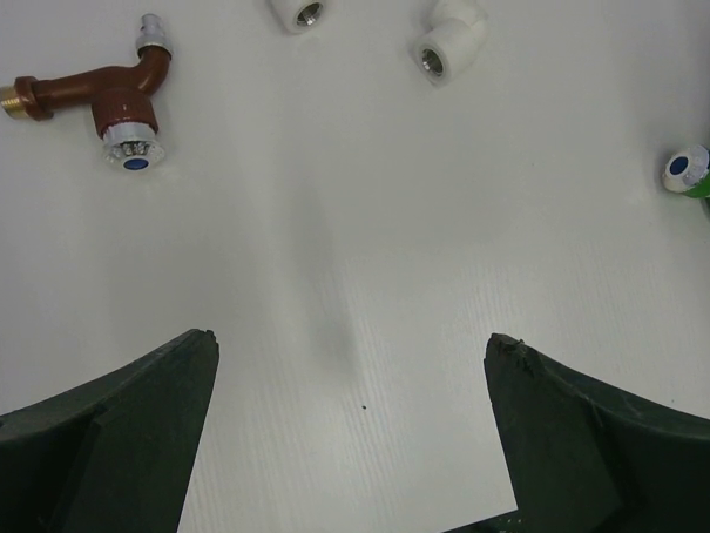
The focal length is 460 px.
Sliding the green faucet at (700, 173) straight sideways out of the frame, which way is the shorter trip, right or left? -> right
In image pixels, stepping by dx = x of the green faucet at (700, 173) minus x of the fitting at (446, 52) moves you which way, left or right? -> right
